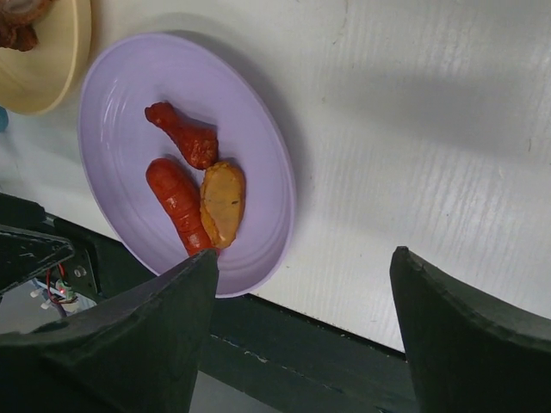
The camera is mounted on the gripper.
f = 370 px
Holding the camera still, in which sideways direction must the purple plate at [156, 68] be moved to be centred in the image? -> Right.
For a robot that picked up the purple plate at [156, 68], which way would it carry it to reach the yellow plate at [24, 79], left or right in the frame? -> Left.
